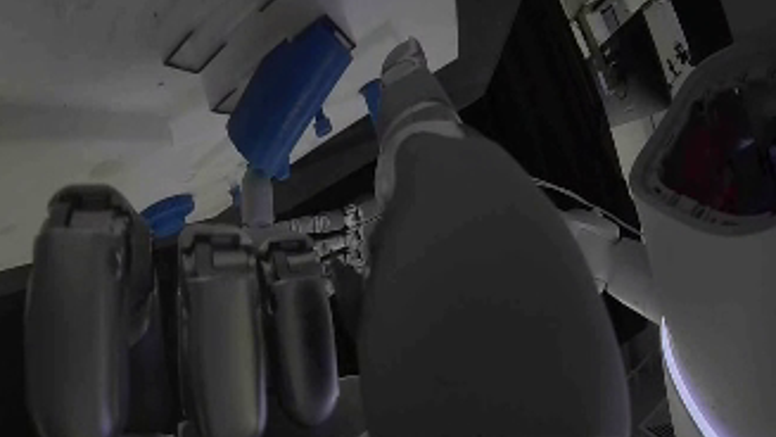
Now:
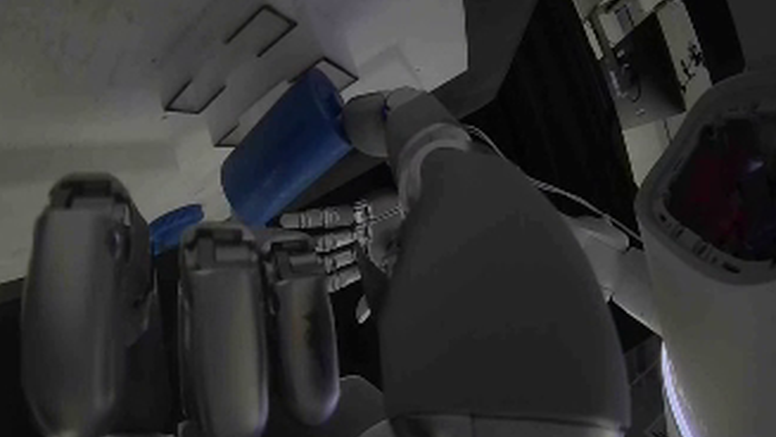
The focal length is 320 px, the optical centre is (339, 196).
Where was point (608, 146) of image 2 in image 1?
[597, 142]
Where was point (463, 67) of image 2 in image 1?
[454, 54]
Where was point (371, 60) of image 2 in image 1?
[365, 36]
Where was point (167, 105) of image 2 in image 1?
[166, 59]
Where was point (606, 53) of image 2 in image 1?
[593, 52]
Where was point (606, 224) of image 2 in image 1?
[597, 216]
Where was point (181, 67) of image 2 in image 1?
[184, 18]
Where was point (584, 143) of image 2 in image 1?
[572, 140]
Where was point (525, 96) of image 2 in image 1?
[513, 94]
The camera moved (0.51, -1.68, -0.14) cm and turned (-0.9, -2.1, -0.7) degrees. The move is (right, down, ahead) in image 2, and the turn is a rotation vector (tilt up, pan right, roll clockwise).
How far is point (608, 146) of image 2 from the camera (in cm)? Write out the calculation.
Same point in image 1: (597, 142)
Lens distortion: too large to triangulate
Depth ≈ 98.9 cm
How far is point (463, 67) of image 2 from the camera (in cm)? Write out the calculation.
Same point in image 1: (454, 54)
Lens distortion: too large to triangulate
Depth ≈ 31.6 cm
